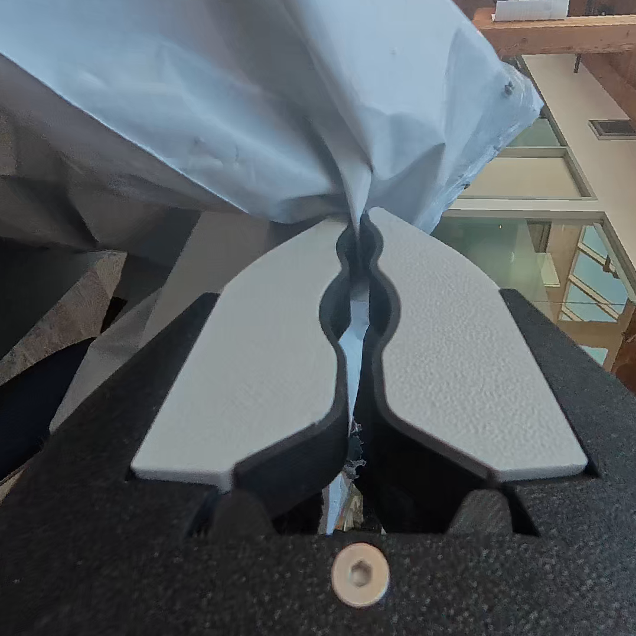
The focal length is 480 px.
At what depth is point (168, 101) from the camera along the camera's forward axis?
0.334 ft

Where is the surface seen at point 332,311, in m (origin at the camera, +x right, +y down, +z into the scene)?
(0.004, -0.002, 0.098)

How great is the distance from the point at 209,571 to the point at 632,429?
0.06 m

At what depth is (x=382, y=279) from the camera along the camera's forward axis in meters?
0.10

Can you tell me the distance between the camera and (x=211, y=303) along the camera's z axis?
96 millimetres

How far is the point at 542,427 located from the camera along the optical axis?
0.07m

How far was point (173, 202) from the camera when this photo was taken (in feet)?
0.43

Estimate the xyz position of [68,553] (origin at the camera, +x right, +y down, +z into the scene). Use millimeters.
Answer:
(-28, 26, 63)

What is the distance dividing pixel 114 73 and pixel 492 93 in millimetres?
97

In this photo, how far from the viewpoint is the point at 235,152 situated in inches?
4.25

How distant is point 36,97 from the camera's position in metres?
0.10

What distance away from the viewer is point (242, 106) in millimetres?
107

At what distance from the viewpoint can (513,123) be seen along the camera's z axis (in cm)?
13.2

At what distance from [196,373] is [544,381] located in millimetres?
56

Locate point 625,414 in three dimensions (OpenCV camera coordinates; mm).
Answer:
(47, 14, 70)
